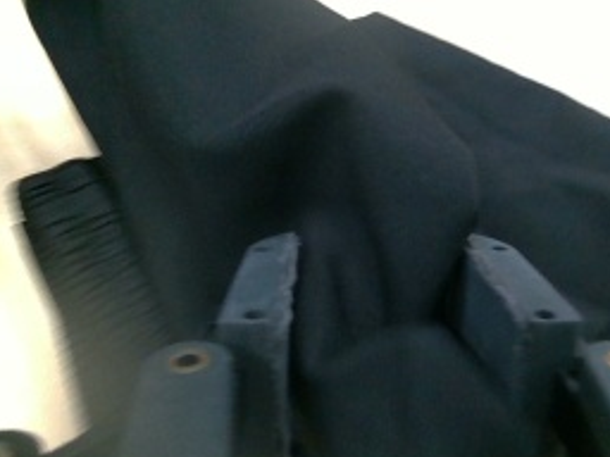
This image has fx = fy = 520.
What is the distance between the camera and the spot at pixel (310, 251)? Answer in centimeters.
11.3cm
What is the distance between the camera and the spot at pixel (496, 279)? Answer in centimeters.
8.6cm
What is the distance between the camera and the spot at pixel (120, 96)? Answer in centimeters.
18.3cm
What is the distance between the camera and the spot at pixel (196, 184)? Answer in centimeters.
14.6cm
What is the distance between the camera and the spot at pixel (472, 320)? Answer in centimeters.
9.0cm
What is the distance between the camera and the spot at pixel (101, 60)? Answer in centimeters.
18.9cm
